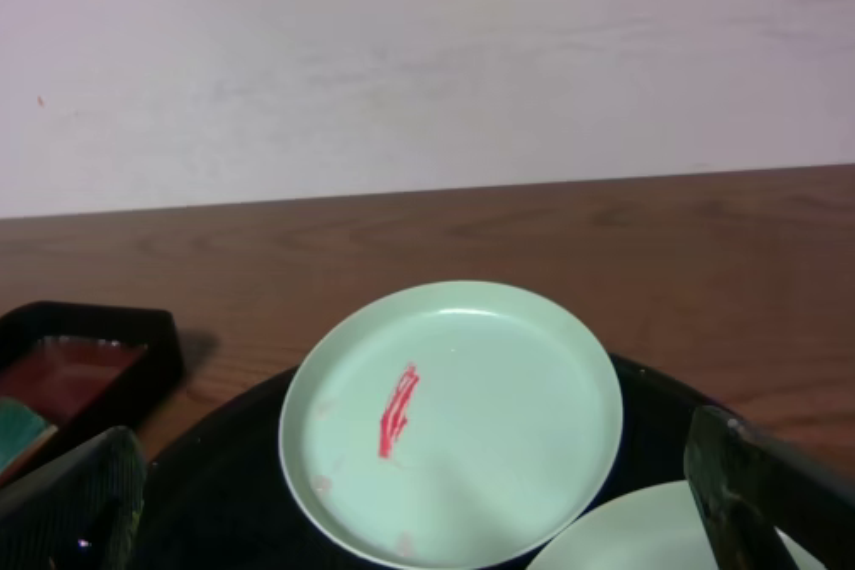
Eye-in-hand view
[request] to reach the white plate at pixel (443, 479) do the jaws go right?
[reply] Yes
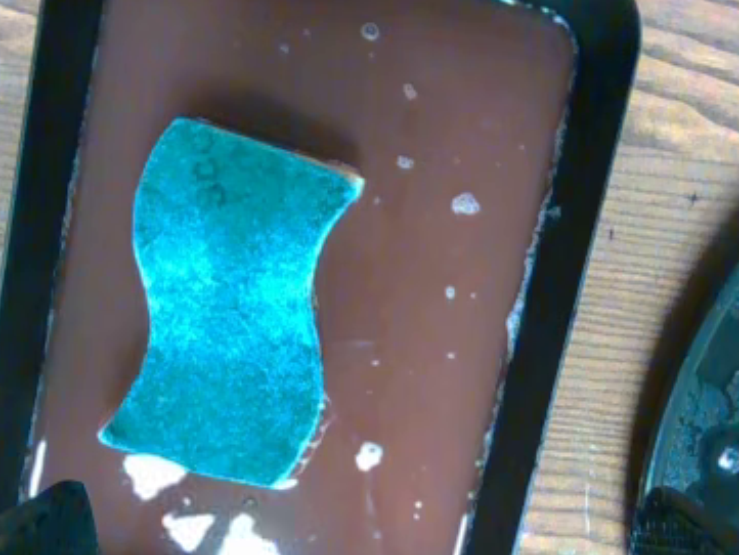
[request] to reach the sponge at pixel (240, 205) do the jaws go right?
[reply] No
